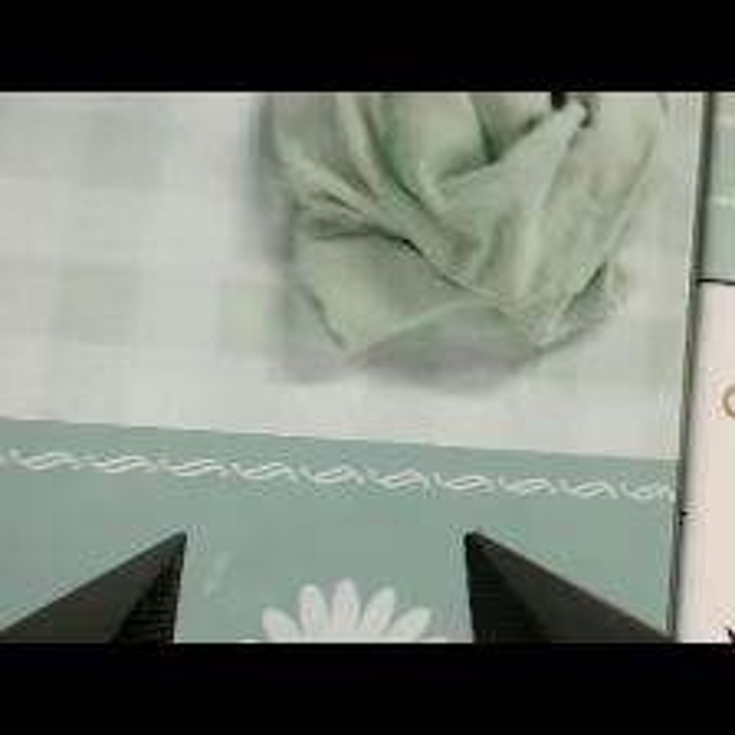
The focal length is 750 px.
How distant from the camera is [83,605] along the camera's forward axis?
0.479ft

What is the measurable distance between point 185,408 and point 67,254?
3.93 inches

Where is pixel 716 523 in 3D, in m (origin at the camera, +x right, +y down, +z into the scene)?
(0.222, 0.064, 0.422)

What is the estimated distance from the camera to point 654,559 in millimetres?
415

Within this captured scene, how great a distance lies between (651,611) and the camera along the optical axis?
413mm

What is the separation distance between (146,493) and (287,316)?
0.384ft

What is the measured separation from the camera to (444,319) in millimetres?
409

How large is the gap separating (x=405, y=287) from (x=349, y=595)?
0.17 m

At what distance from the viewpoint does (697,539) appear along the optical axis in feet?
1.38

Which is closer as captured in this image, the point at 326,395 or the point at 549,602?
the point at 549,602

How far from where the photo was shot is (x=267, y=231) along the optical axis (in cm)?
40.2

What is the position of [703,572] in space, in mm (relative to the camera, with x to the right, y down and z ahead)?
(213, 91, 419)

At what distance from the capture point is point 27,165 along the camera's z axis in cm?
38.7

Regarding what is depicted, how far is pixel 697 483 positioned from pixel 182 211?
320mm

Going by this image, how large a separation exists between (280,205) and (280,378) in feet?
0.31

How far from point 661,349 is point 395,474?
170 millimetres

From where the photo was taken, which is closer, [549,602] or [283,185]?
[549,602]

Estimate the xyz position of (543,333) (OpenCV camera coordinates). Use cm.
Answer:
(12.3, -4.2, 41.2)

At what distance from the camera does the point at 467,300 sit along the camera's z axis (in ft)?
1.33

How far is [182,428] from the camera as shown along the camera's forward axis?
15.13 inches

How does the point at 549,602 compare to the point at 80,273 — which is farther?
the point at 80,273
